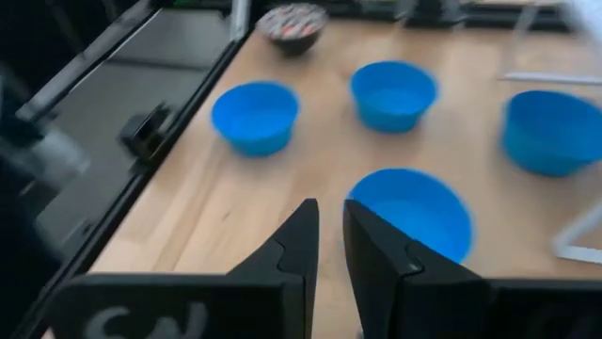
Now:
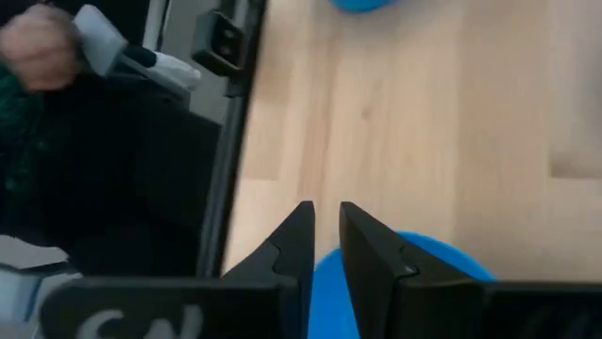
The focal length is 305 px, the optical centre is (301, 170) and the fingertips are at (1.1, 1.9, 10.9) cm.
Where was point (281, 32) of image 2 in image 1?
[190, 146]
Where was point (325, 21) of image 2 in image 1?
[221, 151]
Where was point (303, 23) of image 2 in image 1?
[206, 146]
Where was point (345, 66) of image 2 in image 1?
[222, 183]
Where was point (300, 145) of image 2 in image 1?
[173, 224]
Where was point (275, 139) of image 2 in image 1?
[156, 215]
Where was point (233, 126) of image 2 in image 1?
[126, 196]
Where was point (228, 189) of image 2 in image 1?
[97, 244]
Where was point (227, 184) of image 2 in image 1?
[99, 239]
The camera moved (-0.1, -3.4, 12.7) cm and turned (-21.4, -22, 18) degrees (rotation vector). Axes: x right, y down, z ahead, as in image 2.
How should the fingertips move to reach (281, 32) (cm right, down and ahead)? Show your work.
Same point in image 1: (190, 146)
Lens distortion: small
Corrected for the turn = (190, 146) rotated by (21.4, 22, -18) degrees = (287, 48)
Shift in y = 48 − 32 = 16 px
Pixels from centre = 48 − 170 = -122 px
Depth = (focal length × move down − pixels from centre × move ahead) / shift = (305 × (-3.4) − (-122) × 12.7) / 16 = (-1037 − (-1549.4)) / 16 = 512.4 / 16 = 32.0 cm
Right of the camera = (x − centre x) × depth / focal length = (281 − 301) × 32.0 / 305 = -2.1 cm
Down from the camera = (y − centre y) × depth / focal length = (32 − 170) × 32.0 / 305 = -14.5 cm
Offset = (right, down, depth) − fingertips = (-2.1, -14.5, 32.0) − (1.1, 1.9, 10.9) = (-3.2, -16.4, 21.1) cm
Between the fingers? no
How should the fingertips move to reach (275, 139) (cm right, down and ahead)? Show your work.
Same point in image 1: (156, 215)
Lens distortion: small
Corrected for the turn = (156, 215) rotated by (21.4, 22, -18) degrees = (284, 123)
Shift in y = 123 − 139 = -16 px
Pixels from centre = 123 − 170 = -47 px
Depth = (focal length × move down − pixels from centre × move ahead) / shift = (305 × (-3.4) − (-47) × 12.7) / (-16) = (-1037 − (-596.9)) / (-16) = -440.1 / (-16) = 27.5 cm
Right of the camera = (x − centre x) × depth / focal length = (275 − 301) × 27.5 / 305 = -2.3 cm
Down from the camera = (y − centre y) × depth / focal length = (139 − 170) × 27.5 / 305 = -2.8 cm
Offset = (right, down, depth) − fingertips = (-2.3, -2.8, 27.5) − (1.1, 1.9, 10.9) = (-3.4, -4.7, 16.6) cm
Between the fingers? no
